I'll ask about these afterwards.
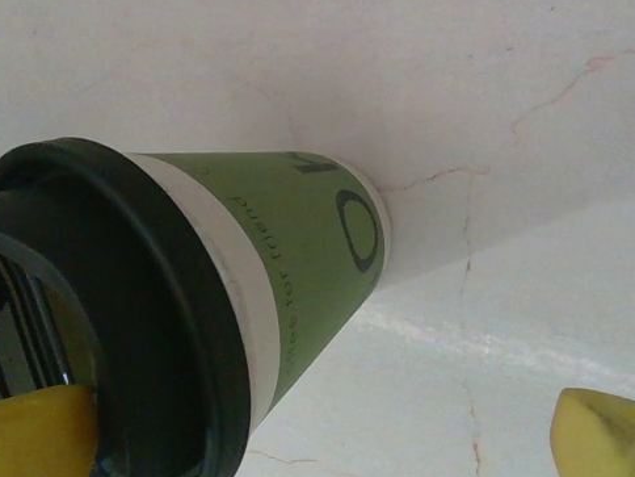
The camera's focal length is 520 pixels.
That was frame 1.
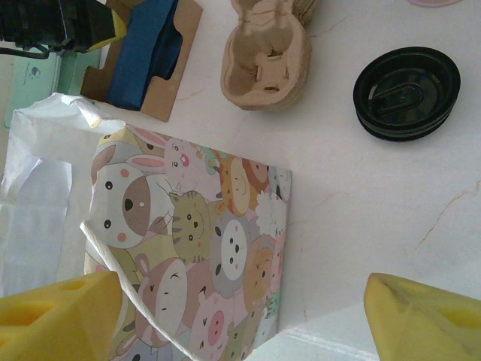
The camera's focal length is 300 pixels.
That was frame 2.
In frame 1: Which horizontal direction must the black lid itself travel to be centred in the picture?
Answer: right
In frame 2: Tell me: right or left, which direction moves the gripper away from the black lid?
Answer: left
